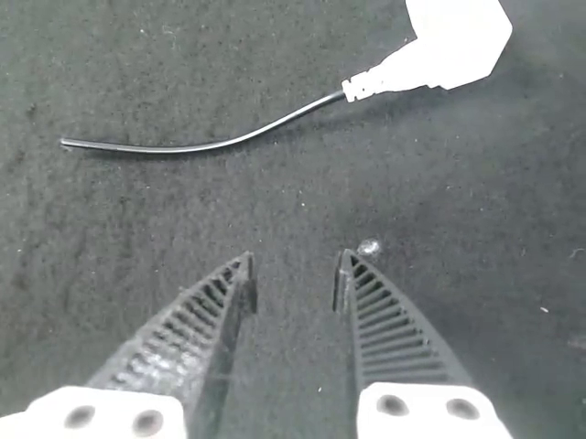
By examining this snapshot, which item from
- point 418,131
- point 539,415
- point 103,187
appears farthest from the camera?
point 103,187

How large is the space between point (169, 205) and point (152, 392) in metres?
0.110

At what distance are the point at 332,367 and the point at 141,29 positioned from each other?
0.579 ft

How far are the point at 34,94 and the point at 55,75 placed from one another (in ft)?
0.046

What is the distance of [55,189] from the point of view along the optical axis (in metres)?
0.193

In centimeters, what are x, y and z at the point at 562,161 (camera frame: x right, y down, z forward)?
(10.2, -1.9, 15.5)

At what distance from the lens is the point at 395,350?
0.302 ft

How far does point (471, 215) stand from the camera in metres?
0.157

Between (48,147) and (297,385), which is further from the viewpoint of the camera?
(48,147)

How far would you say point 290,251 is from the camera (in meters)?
0.166

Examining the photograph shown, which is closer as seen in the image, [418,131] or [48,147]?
[418,131]

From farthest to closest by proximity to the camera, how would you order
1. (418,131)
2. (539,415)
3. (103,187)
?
(103,187), (418,131), (539,415)

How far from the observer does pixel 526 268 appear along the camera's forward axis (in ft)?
0.493

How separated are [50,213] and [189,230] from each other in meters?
0.069

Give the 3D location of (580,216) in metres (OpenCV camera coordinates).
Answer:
(0.106, 0.001, 0.150)

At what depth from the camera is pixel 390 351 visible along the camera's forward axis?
9.2cm

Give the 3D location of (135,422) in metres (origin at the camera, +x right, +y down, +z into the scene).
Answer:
(-0.027, 0.037, 0.073)

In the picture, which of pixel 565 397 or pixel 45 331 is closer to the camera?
pixel 565 397

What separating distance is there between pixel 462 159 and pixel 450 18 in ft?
0.173

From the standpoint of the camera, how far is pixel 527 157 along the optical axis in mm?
158

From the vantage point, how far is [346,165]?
17.0 cm

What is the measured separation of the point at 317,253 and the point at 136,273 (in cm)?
7.7

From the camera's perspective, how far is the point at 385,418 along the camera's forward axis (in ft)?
0.241
